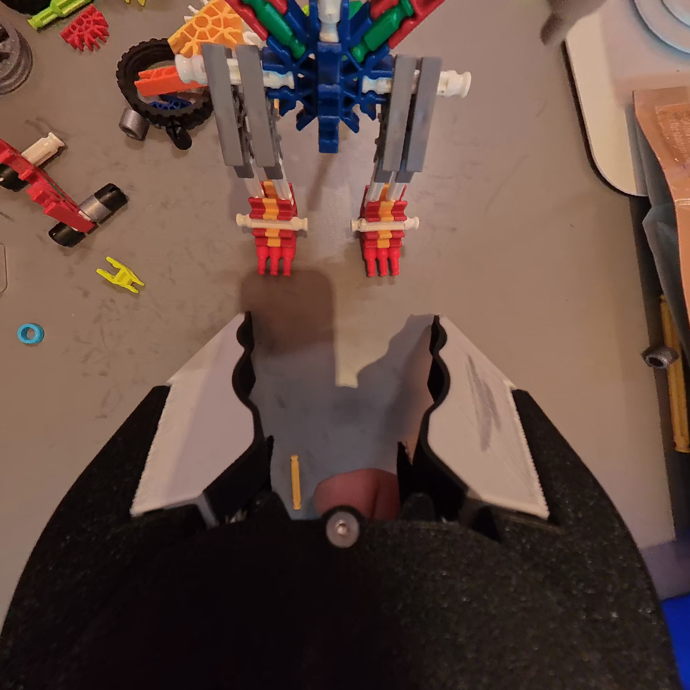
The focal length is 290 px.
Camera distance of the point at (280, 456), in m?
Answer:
Close to 0.147 m.
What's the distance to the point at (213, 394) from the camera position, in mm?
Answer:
Roughly 85 mm from the viewpoint.
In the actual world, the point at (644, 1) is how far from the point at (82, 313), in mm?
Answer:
About 348 mm, straight-line.
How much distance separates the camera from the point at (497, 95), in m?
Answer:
About 0.163 m from the camera.
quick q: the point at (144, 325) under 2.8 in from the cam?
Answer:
no
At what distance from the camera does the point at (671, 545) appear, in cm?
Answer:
It's about 15.7 cm away.
